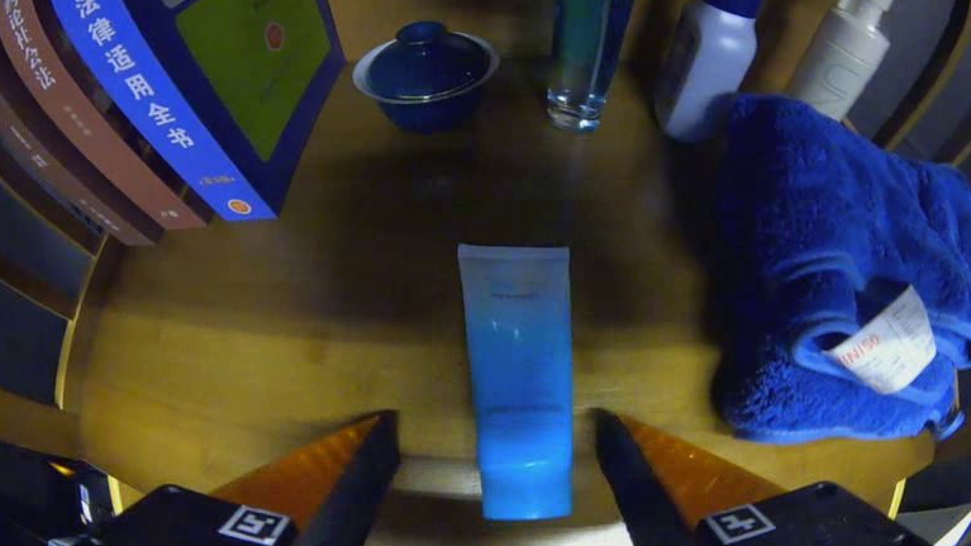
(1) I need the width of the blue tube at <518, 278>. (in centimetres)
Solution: approximately 3.5 centimetres
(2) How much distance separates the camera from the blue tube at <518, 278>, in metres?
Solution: approximately 0.163 metres
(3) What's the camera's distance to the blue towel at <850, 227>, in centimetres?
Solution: approximately 10.5 centimetres
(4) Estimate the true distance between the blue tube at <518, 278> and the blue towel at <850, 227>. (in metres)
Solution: approximately 0.129 metres
